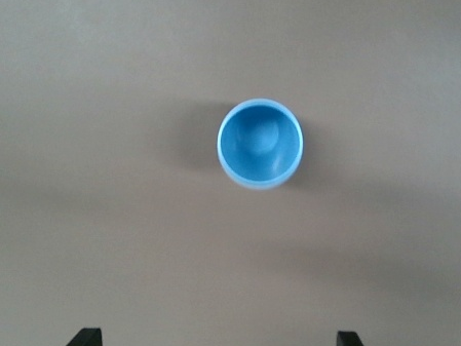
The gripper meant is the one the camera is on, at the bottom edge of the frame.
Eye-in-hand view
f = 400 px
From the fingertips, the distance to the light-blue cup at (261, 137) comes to 325 millimeters.
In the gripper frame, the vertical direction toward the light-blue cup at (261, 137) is up.
